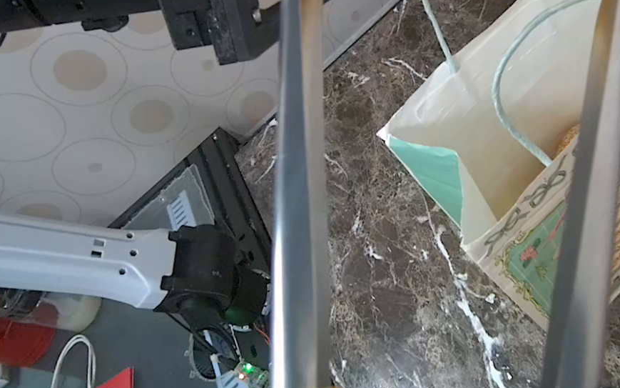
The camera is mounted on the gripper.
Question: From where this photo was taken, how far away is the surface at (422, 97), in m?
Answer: 0.296 meters

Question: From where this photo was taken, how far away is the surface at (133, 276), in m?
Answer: 0.527 meters

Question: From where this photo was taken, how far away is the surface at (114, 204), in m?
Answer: 0.896 meters

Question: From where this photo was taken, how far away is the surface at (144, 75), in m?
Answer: 0.767 meters

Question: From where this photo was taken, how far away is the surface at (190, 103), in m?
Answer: 0.818 meters

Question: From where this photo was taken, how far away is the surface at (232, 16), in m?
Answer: 0.240 meters

